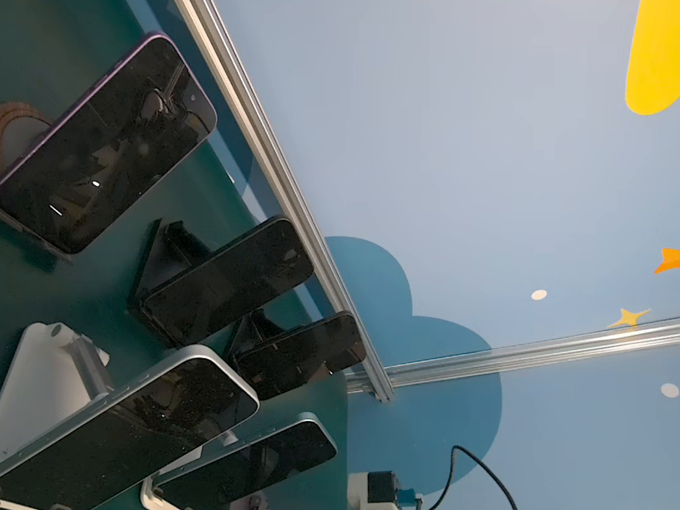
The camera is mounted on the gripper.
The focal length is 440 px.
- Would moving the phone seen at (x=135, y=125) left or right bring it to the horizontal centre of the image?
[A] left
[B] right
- [B]
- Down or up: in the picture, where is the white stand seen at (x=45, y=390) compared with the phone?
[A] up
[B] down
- [B]
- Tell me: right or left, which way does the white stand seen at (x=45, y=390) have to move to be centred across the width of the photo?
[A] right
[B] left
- [A]
